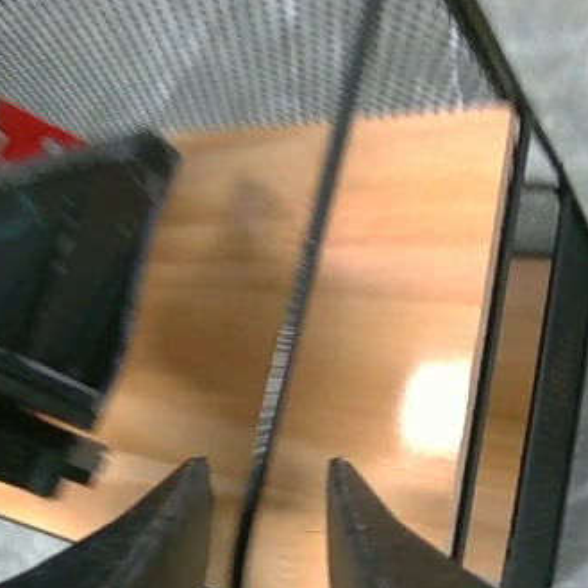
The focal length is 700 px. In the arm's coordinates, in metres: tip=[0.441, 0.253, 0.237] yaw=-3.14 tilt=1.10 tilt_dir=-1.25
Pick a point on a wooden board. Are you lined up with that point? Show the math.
Wooden board: at (378, 399)
Going straight down, the gripper lands at: (517, 483)
Offset right in the picture ≈ 0.001 m
Offset up in the picture ≈ 0.023 m
Picture right, in the arm's axes = (cos(yaw), sin(yaw)) = (cos(-3.14), sin(-3.14)) = (-1.000, -0.002)
Picture up, in the arm's axes = (-sin(yaw), cos(yaw)) = (0.002, -1.000)
Move = offset right × picture right + offset up × picture up = 0.001 × (-1.000, -0.002) + 0.023 × (0.002, -1.000) = (-0.001, -0.023) m
Target = tip + move = (0.441, 0.253) + (-0.001, -0.023) = (0.440, 0.230) m
Length of the move = √((-0.001)² + (-0.023)²) = 0.023 m
Lined up (within 0.02 m)? 0.023 ≥ 0.02, so no
